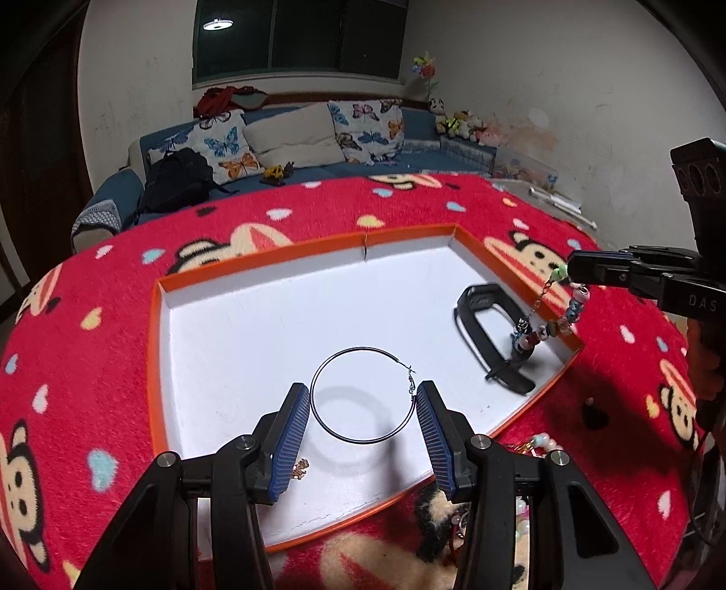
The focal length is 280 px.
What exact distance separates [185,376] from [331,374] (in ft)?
0.321

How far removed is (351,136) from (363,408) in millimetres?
1822

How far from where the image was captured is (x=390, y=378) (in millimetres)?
175

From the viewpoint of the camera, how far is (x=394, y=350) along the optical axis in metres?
0.191

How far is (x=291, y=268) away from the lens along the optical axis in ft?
0.739

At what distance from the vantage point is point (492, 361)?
7.01 inches

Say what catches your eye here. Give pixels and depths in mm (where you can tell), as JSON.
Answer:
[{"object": "red monkey-print cloth", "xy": [114, 254]}, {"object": "small gold charm", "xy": [300, 468]}, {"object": "hoop earring", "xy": [363, 394]}, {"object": "orange-rimmed tray", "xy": [157, 345], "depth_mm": 141}, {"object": "beaded bracelet", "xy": [551, 317]}, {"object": "black wristband", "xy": [488, 336]}]

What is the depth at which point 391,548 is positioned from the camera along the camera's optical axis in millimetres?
104

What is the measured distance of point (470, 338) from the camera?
20.7 centimetres

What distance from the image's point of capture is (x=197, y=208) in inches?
12.71

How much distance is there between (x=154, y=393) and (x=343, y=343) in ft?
0.414

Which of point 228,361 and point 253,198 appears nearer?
point 228,361

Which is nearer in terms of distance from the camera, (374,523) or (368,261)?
(374,523)

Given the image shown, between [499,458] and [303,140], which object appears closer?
[499,458]

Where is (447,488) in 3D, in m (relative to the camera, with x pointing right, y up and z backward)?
(0.024, -0.050, -0.067)

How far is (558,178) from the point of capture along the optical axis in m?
1.421

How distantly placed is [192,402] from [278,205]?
273 millimetres

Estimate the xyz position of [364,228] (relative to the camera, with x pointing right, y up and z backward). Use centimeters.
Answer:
(0.1, 9.8, -30.2)
